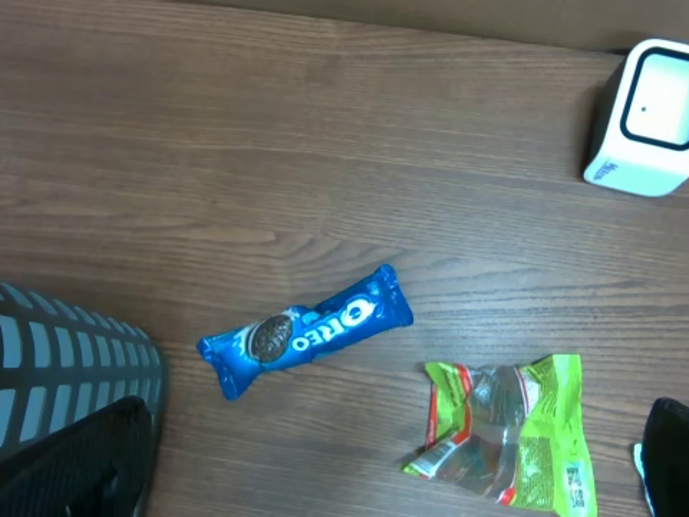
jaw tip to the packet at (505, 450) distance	33.1 cm
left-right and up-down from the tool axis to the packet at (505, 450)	right: 9.5 cm / down: 24.0 cm
